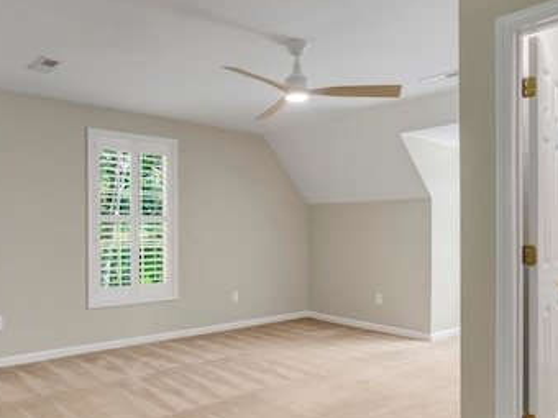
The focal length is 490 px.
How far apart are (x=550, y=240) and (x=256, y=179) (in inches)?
171

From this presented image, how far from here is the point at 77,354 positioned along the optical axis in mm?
4614

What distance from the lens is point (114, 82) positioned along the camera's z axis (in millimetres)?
4182

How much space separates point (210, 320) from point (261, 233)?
1331mm

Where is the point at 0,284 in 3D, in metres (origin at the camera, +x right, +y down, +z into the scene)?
(-2.50, 0.68, 4.22)

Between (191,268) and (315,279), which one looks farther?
(315,279)

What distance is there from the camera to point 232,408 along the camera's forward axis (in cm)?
331

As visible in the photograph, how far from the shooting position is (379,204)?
6107mm

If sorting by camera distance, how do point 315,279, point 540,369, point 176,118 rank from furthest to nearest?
point 315,279 > point 176,118 > point 540,369

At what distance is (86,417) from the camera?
3.10 metres

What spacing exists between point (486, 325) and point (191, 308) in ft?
13.0

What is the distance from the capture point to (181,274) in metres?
5.53

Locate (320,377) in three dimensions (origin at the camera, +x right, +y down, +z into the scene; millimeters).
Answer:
(341, 1428, 4055)

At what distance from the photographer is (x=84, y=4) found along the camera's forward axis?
2759 millimetres

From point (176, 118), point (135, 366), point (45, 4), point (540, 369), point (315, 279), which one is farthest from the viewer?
point (315, 279)

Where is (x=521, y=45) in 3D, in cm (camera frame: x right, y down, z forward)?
(103, -69, 222)

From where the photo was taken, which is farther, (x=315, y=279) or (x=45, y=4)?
(x=315, y=279)

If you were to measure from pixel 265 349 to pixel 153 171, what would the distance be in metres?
2.28

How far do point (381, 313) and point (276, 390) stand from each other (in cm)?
262

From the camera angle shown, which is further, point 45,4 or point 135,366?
point 135,366

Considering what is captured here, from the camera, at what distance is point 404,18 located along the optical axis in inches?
122

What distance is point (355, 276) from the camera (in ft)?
20.8

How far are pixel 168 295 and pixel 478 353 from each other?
12.6 feet
